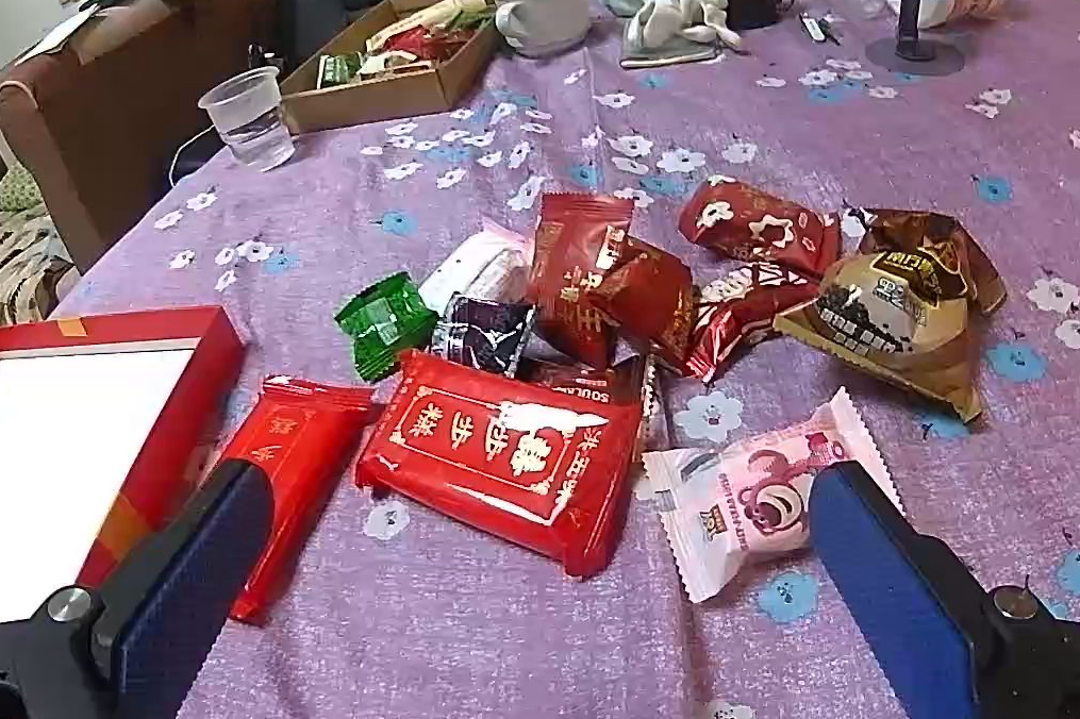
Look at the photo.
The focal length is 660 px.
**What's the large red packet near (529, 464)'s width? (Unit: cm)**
It's about 5.3 centimetres across.

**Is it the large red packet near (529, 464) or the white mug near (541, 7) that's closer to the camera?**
That's the large red packet.

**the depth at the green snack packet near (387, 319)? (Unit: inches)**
The camera is 11.6 inches from the green snack packet near (387, 319).

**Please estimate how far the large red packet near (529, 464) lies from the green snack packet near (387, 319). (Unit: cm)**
approx 11.8 centimetres

